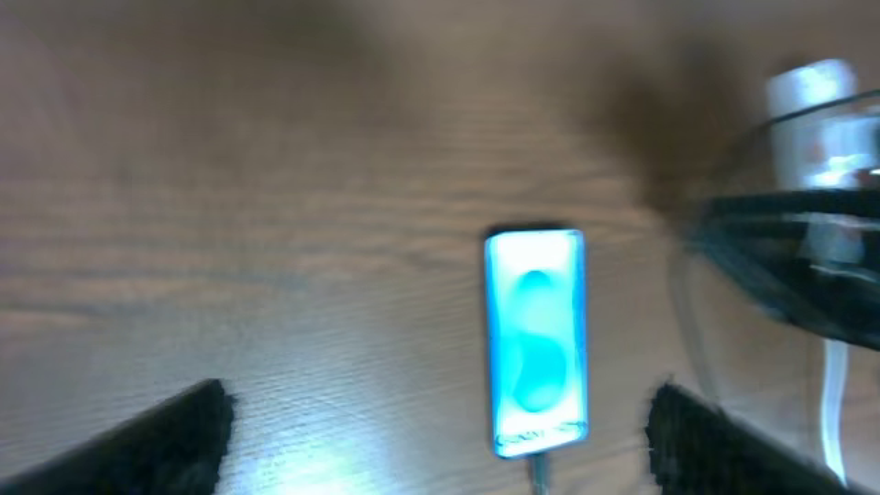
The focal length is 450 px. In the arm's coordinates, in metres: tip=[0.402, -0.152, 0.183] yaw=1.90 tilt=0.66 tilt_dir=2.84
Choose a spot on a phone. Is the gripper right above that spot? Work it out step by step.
Phone: pixel (536, 255)
Spot straight below the gripper: (310, 321)
Gap right in the image ≈ 0.152 m
Gap up in the image ≈ 0.043 m
Image right, in the arm's axes = (cos(yaw), sin(yaw)) = (cos(1.90), sin(1.90)) = (-0.323, 0.946)
Image up, in the arm's axes = (-sin(yaw), cos(yaw)) = (-0.946, -0.323)
Move = gap right × image right + gap up × image up = 0.152 × (-0.323, 0.946) + 0.043 × (-0.946, -0.323) = (-0.090, 0.130) m
Target = tip + move = (0.402, -0.152) + (-0.090, 0.130) = (0.312, -0.022) m
Distance to move = √((-0.090)² + 0.130²) = 0.158 m
Lined up (within 0.02 m)? 0.158 ≥ 0.02, so no
